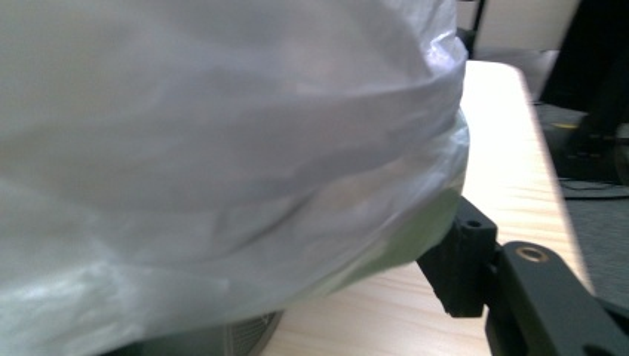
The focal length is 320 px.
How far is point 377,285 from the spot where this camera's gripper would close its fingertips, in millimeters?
109

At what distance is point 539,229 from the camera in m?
0.220

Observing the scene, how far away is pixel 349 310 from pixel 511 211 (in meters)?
0.141

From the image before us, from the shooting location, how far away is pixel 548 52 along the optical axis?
1283mm

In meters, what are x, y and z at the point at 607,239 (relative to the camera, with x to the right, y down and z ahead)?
(0.858, 0.181, 0.937)

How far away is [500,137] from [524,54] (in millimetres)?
1299

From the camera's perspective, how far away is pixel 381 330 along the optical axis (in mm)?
180

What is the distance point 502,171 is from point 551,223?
55 mm

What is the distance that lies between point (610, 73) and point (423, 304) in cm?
130.7

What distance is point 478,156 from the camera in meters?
0.276

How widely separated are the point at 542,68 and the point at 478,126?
4.230ft

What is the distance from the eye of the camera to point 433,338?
0.574ft

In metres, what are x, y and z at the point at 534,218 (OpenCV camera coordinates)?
(0.157, 0.029, 0.227)

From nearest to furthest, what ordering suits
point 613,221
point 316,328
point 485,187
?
point 316,328 < point 485,187 < point 613,221

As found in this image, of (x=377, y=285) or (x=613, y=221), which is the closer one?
(x=377, y=285)

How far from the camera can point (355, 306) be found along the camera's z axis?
190mm

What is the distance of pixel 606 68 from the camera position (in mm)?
1070

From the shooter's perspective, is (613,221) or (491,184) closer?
(491,184)

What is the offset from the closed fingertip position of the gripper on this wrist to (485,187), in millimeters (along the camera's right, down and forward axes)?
(125, 1, 139)

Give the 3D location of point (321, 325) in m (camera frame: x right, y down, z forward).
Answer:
(0.004, 0.084, 0.183)

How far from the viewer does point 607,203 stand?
3.369 ft

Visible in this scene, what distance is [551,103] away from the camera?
122.1 cm

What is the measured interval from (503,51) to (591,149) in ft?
1.619

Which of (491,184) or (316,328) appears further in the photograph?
(491,184)

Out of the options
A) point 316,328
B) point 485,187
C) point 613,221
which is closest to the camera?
point 316,328
